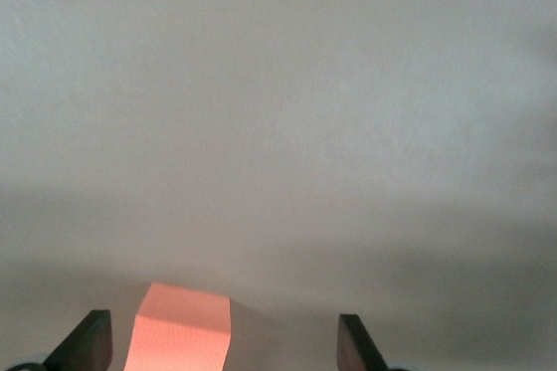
How far should the end effector advance along its axis to be level with the orange block, in cm? 6.7
In the wrist camera, up or down from the end effector centerline, how far is the orange block, in cm? Use signs: + is up. -3.5
Relative to where the hand is now, is the orange block left or right? left
